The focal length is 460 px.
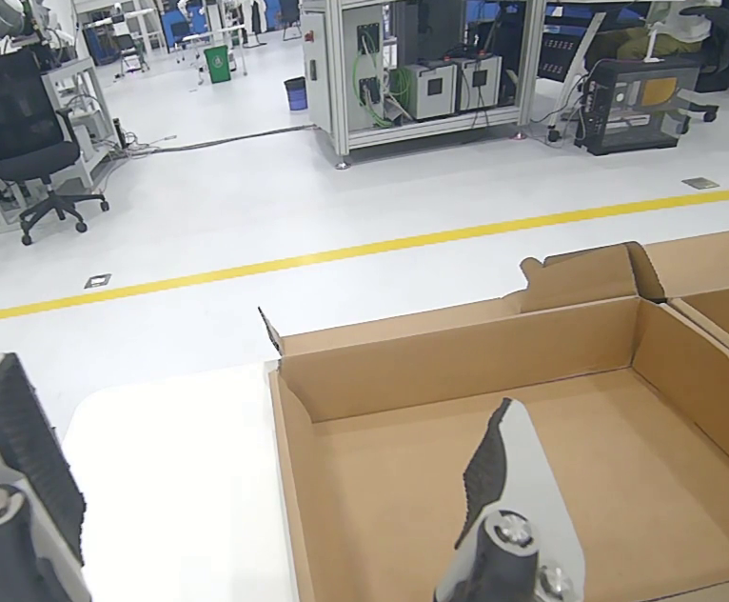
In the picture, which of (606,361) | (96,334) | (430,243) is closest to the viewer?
(606,361)

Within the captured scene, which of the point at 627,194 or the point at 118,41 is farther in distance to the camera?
the point at 118,41

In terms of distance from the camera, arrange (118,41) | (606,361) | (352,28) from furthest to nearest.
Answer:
(118,41) > (352,28) > (606,361)

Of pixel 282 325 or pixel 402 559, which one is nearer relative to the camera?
pixel 402 559

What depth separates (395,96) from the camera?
10.471 feet

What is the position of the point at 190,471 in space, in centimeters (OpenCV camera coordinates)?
(-14.6, 14.5, 35.8)

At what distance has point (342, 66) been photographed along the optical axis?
9.174ft

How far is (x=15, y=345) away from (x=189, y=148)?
8.206 feet

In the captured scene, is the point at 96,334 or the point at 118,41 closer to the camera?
the point at 96,334

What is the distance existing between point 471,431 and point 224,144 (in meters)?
3.807

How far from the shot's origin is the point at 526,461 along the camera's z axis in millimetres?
107

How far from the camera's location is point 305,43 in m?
3.176

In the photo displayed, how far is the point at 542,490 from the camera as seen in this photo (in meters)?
0.101

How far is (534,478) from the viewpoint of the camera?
10.3cm

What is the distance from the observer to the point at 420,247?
7.035 feet

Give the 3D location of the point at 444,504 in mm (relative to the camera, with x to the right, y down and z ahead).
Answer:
(59, 145, 329)

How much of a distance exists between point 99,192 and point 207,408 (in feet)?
10.142

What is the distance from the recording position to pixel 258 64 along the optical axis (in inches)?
227.08

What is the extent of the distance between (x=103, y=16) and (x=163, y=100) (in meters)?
1.861

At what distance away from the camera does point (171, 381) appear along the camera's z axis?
1.490ft

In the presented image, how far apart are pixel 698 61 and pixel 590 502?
3.444m

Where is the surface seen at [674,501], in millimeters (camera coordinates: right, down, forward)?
(209, 135, 330)

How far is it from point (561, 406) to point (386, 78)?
124.83 inches
